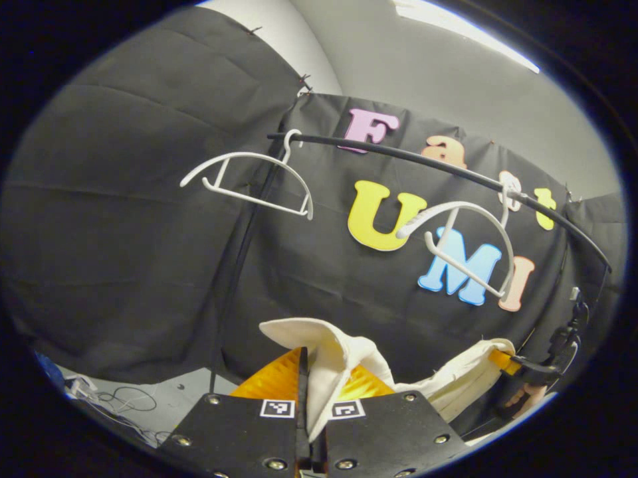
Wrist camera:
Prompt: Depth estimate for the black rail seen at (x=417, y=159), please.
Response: Approx. 35.0 centimetres

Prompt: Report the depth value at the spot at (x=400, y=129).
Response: Approx. 95.5 centimetres

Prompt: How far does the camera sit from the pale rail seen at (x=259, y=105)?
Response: Not in view

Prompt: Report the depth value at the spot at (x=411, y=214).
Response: Approx. 84.9 centimetres

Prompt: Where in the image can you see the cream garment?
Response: (x=337, y=361)

